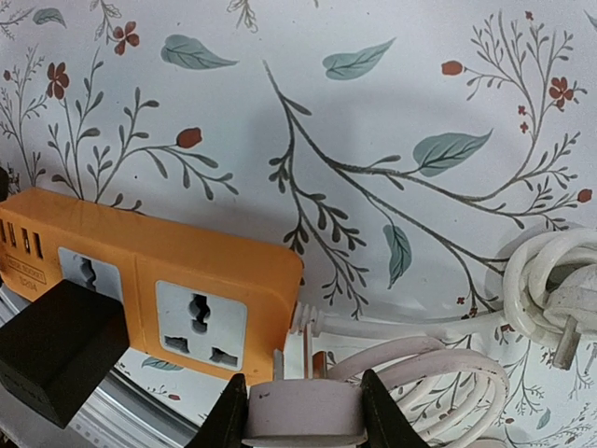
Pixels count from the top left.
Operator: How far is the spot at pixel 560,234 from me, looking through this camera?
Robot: 9.3 cm.
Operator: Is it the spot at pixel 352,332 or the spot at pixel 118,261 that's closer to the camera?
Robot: The spot at pixel 118,261.
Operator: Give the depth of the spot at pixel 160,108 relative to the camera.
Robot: 11.2 cm.
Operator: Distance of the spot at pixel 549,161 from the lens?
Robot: 9.9 cm.
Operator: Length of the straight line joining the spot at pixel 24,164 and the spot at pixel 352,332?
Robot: 19.3 cm.
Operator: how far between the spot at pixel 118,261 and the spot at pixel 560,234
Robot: 16.4 cm.
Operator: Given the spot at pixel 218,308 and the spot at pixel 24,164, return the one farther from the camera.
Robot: The spot at pixel 24,164.
